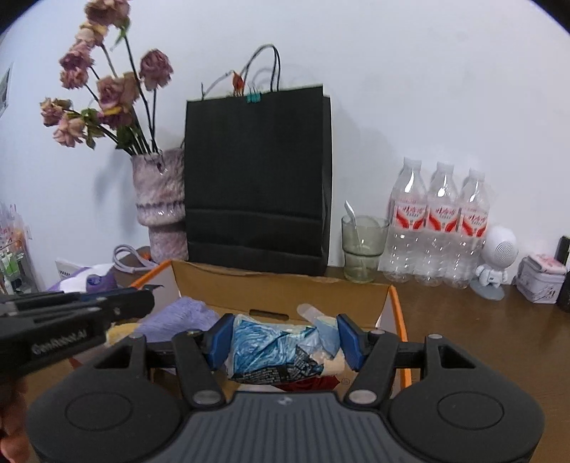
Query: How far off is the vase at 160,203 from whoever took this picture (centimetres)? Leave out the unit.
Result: 47.0
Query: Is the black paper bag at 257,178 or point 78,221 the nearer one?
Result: black paper bag at 257,178
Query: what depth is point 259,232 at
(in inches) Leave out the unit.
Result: 17.4
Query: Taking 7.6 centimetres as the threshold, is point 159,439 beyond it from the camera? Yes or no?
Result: No
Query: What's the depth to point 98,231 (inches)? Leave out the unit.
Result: 28.9
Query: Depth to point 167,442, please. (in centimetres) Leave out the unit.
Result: 3.8
